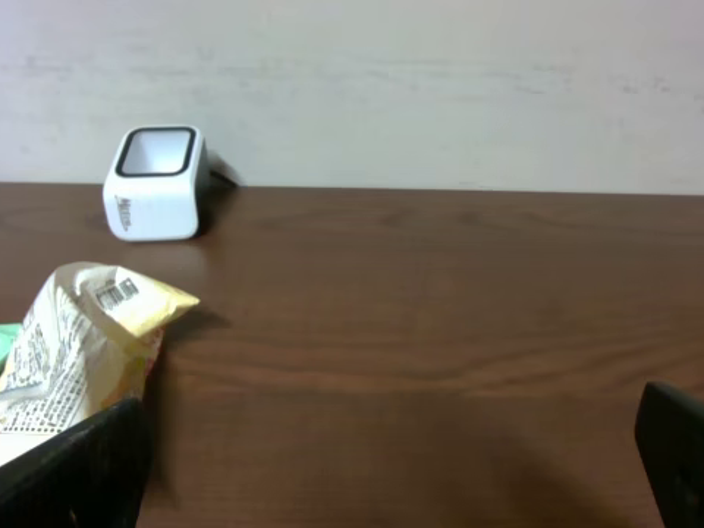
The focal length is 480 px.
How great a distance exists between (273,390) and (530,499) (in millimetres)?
168

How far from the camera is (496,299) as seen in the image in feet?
1.285

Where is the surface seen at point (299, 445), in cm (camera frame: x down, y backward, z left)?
(10.6, -28.2, 3.0)

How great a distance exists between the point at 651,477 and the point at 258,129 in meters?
0.553

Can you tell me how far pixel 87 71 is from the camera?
561 millimetres

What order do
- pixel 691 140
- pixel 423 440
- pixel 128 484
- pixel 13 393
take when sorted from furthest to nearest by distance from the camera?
pixel 691 140, pixel 423 440, pixel 13 393, pixel 128 484

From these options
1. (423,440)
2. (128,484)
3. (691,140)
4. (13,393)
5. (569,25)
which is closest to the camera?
(128,484)

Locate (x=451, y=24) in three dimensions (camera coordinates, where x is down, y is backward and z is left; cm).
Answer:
(-25.3, -49.3, -10.5)

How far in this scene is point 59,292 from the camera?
285 millimetres

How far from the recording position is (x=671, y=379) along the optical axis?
1.011ft

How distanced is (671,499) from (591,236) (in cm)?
44.5

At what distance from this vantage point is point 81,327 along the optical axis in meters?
0.268

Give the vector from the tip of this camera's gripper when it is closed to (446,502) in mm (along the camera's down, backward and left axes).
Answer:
(91, -151, -44)

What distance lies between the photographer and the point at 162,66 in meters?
0.549

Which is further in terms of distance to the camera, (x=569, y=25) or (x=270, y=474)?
(x=569, y=25)

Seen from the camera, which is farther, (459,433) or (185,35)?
(185,35)

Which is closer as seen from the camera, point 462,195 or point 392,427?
point 392,427

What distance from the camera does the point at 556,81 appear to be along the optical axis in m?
0.509

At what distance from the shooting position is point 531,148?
55.0cm

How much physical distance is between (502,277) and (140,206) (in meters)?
0.348

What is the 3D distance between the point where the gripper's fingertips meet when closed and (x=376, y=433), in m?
0.203

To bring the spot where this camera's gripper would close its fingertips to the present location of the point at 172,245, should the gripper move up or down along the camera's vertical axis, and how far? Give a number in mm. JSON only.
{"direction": "up", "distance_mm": 53}

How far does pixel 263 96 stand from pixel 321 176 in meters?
0.115

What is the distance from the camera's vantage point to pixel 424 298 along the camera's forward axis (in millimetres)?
398

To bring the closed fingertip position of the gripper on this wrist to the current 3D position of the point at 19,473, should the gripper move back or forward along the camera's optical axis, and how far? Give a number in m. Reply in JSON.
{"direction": "back", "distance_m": 0.024}

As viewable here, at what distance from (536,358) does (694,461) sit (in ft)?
0.889

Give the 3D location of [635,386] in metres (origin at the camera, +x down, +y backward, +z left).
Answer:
(0.082, -0.305, -0.190)
